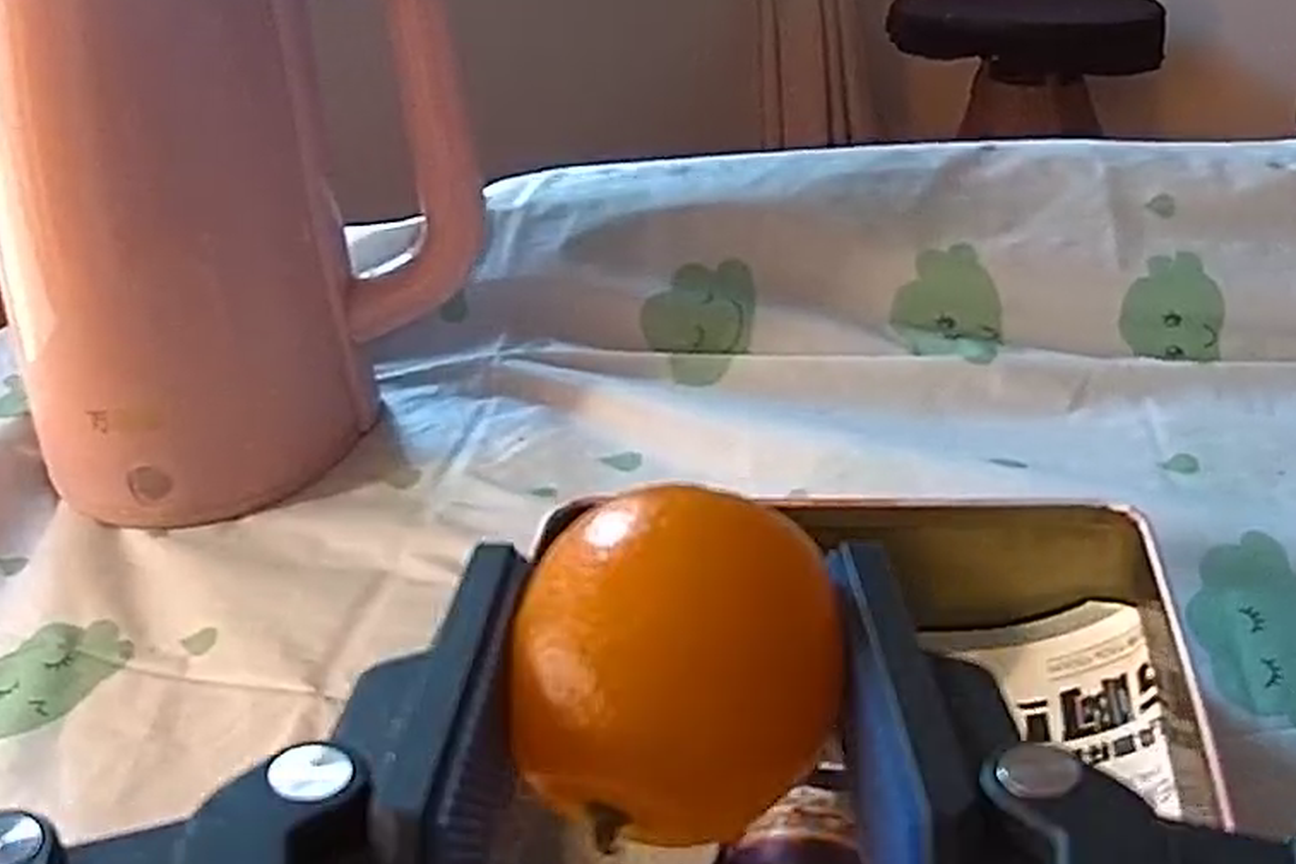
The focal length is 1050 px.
(1) To move the tall pink plastic jug away from the middle of the image, do I slide it right or left?
Solution: left
(2) To increase the gap between the tall pink plastic jug and the orange near (671,656) by moving only the tall pink plastic jug, do I sweep it right or left in the image?
Solution: left
(3) Suppose the gripper picks items starting from the bottom of the frame and working up. Which of the orange near (671,656) or the tall pink plastic jug does it pick second?
Solution: the tall pink plastic jug
(4) If the tall pink plastic jug and the orange near (671,656) were towed in a line straight toward the camera, would the orange near (671,656) be in front?
Solution: yes
(5) If this image were a map with north pointing down, which of the orange near (671,656) or the tall pink plastic jug would lie further north?
Solution: the orange
(6) Photographed from the same distance, which would take up fewer pixels in the image, the orange near (671,656) or the tall pink plastic jug?
Solution: the orange
